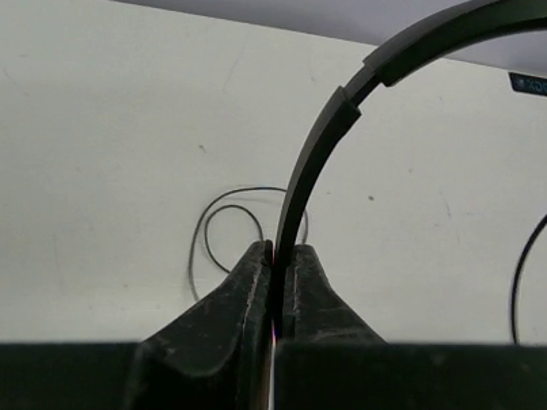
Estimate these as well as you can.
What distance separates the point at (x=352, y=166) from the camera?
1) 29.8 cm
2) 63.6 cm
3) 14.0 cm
2)
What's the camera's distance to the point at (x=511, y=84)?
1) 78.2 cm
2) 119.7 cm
1)
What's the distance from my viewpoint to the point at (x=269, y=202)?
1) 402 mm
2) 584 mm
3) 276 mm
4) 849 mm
2)
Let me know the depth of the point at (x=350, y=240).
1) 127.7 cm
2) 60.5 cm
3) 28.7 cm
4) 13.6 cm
2)
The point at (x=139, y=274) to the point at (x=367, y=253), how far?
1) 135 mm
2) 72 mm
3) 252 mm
3)
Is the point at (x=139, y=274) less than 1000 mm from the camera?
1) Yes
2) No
1)
